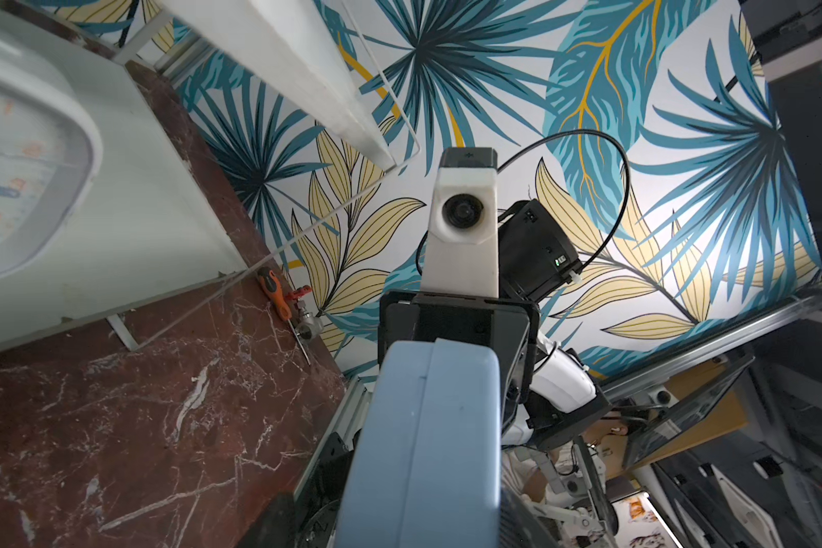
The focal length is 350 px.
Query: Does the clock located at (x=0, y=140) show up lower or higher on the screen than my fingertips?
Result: The clock located at (x=0, y=140) is higher in the frame.
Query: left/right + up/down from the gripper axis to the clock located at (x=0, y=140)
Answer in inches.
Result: You'd move 5.3 in left and 3.3 in up.
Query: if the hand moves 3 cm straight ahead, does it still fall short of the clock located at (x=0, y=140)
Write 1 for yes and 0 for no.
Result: 1
